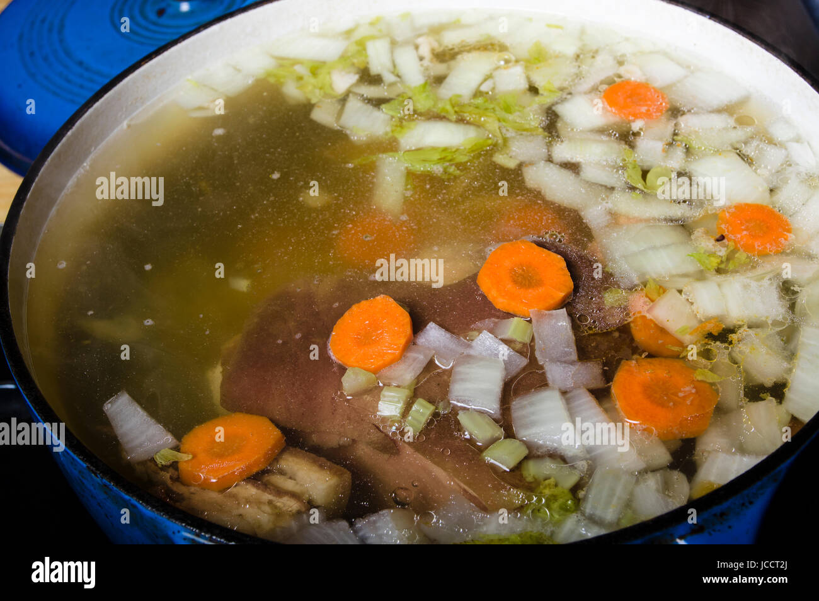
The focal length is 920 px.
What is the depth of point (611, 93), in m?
0.368
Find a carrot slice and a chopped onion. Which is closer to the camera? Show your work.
Carrot slice: at (663, 397), depth ~ 27.4 cm
Chopped onion: at (564, 186), depth ~ 33.8 cm
Comparison: 27.4 < 33.8
Closer: carrot slice
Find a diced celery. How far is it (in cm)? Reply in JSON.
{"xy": [549, 470], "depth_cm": 26.3}
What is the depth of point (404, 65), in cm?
39.0
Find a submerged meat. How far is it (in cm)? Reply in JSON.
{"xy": [346, 425], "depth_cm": 27.6}
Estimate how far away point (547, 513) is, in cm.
25.4
